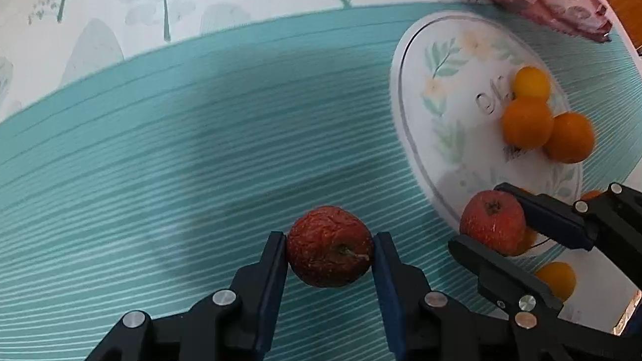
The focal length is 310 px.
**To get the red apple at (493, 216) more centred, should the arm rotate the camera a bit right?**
yes

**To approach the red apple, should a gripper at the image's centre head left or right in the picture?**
right

